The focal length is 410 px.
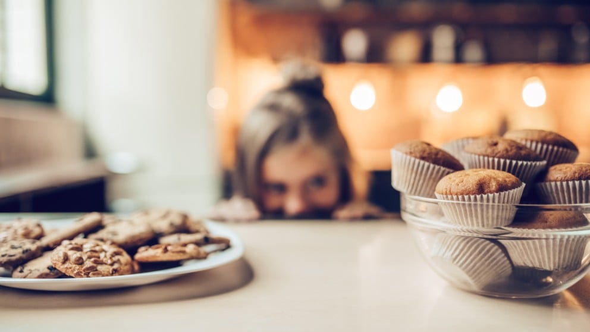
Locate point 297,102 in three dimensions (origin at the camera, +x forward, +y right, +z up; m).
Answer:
(1.29, 0.01, 0.20)

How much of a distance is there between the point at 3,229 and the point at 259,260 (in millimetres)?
348

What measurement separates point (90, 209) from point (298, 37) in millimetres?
1931

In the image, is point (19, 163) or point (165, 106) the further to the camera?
point (165, 106)

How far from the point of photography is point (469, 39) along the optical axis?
3201 mm

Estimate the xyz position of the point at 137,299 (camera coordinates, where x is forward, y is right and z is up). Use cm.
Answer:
(45, -17, -15)

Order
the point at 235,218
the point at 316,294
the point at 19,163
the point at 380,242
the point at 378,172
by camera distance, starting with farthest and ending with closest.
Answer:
the point at 378,172
the point at 19,163
the point at 235,218
the point at 380,242
the point at 316,294

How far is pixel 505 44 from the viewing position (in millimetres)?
3244

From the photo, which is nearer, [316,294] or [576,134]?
[316,294]

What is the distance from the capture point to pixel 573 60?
10.2 feet

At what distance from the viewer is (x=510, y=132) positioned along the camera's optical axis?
545 millimetres

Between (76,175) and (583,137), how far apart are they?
3.69 meters

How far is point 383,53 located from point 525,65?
110cm

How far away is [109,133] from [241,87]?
1.03 m

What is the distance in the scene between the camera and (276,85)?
318cm

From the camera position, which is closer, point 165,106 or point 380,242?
point 380,242

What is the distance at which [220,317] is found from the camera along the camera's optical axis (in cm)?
41

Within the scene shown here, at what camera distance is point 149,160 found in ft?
10.1

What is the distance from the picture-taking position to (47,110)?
2.58m

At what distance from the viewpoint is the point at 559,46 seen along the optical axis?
10.4 feet

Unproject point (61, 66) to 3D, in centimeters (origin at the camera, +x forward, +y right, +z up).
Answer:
(279, -157, 67)

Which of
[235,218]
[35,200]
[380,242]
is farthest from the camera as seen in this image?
[35,200]

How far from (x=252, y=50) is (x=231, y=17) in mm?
301
